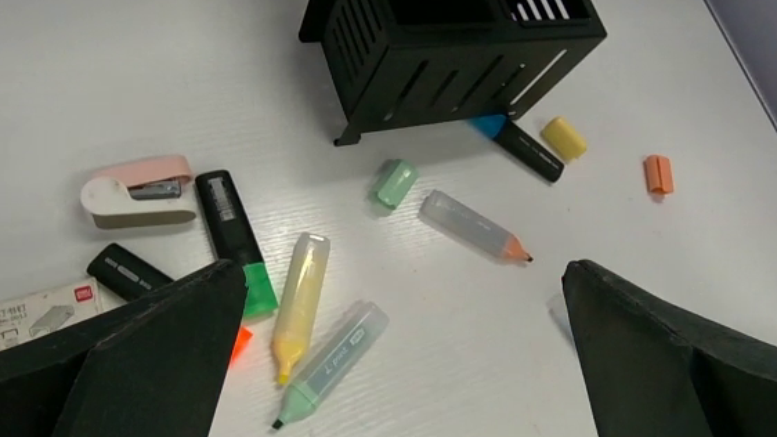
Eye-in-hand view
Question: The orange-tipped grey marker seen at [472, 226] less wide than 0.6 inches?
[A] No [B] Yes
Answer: [A] No

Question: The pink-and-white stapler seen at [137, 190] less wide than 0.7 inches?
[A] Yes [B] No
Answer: [B] No

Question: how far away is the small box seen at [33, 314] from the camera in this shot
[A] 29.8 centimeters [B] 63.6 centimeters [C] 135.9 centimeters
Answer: [A] 29.8 centimeters

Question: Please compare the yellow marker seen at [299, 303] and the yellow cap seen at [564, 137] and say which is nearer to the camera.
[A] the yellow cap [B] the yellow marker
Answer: [B] the yellow marker

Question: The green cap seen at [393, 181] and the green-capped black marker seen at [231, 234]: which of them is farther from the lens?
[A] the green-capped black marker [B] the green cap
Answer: [B] the green cap

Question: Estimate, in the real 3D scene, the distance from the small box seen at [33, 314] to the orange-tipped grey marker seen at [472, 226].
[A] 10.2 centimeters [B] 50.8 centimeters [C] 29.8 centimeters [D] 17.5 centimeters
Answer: [C] 29.8 centimeters

